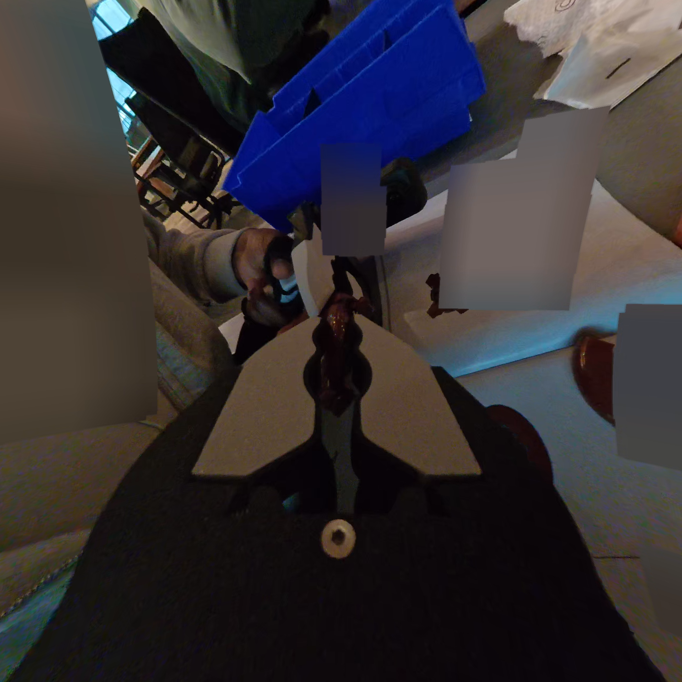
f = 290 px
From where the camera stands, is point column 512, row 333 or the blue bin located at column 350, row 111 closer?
point column 512, row 333

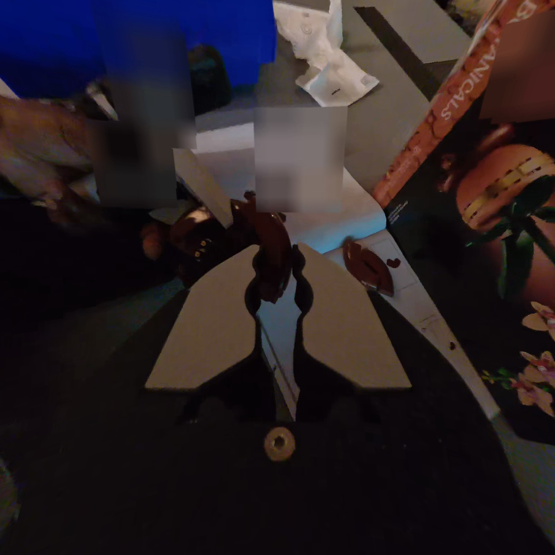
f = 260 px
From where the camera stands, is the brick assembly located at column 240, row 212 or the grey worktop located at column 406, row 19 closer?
brick assembly

